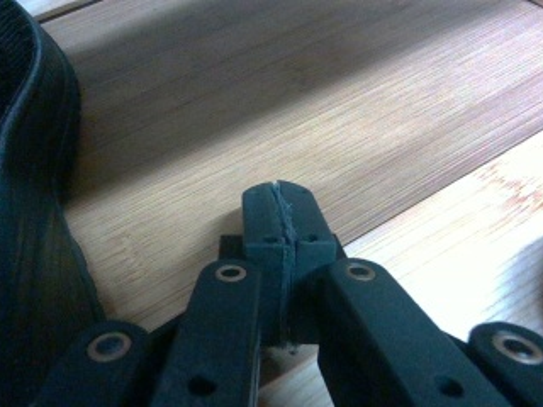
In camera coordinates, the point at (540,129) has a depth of fourteen centimetres.
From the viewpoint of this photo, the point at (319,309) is eight centimetres away.
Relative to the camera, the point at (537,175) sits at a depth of thirteen centimetres.
